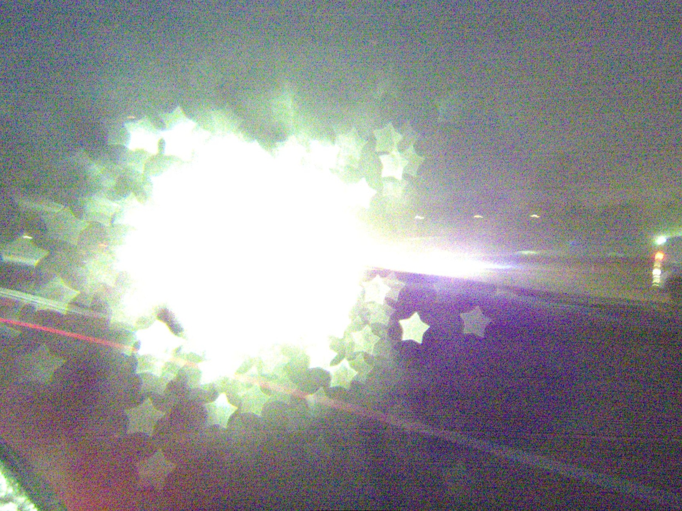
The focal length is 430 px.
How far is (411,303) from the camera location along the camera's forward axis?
37.6ft

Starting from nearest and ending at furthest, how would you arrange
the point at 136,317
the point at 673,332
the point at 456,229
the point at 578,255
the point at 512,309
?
the point at 673,332, the point at 512,309, the point at 136,317, the point at 578,255, the point at 456,229

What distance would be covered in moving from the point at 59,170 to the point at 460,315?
175 feet

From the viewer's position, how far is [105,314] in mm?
9409

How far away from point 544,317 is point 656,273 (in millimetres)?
5519

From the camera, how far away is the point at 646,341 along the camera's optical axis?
20.5 feet

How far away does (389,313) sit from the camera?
8.95 m

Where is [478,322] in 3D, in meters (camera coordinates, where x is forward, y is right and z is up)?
(7.69, 2.53, -1.18)

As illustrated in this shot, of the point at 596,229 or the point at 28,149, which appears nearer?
the point at 596,229

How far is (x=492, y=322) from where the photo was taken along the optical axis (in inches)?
303

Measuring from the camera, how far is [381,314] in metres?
8.94

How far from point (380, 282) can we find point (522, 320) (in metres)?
7.51

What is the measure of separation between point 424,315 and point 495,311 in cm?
188

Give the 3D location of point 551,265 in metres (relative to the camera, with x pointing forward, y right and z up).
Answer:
(29.32, 14.83, -0.68)

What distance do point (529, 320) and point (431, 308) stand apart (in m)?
2.46

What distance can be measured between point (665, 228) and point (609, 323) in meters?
6.06

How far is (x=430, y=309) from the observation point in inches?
370

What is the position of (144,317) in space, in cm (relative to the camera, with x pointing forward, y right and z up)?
(980, -443, -138)

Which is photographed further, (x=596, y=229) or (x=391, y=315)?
(x=596, y=229)

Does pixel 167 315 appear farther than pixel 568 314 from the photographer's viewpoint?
Yes

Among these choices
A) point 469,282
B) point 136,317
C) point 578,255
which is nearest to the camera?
point 136,317

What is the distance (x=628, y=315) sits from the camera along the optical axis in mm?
6688

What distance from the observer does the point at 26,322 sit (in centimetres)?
935
